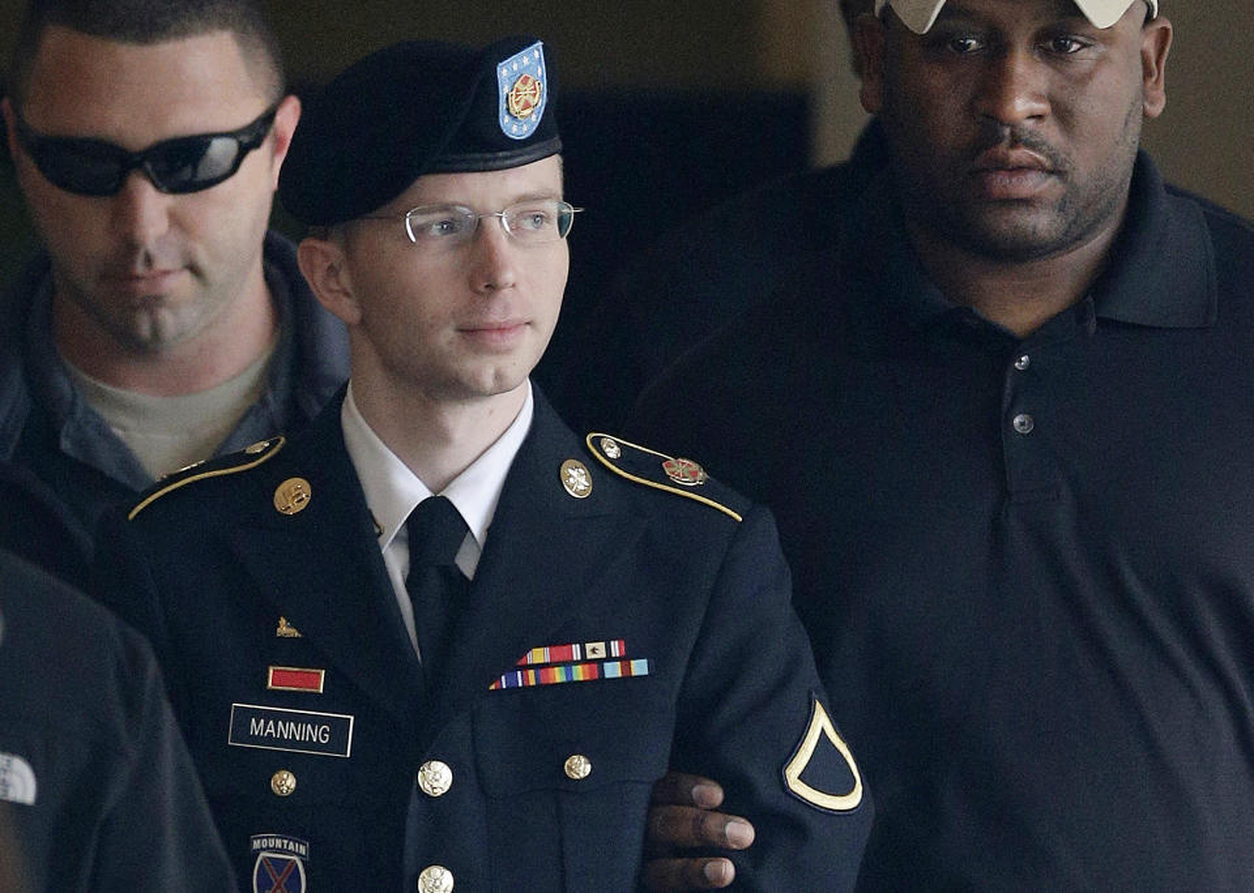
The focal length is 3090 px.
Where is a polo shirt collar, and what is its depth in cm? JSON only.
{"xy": [1118, 295], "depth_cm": 198.5}
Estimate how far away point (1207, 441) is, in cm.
195.4
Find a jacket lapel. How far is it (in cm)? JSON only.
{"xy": [332, 569], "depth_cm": 179.8}
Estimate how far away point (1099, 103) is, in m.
1.938
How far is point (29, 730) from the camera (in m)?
1.518
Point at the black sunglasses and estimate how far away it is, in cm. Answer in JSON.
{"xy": [153, 159], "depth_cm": 196.9}
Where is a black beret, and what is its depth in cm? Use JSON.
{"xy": [417, 124], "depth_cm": 176.3}
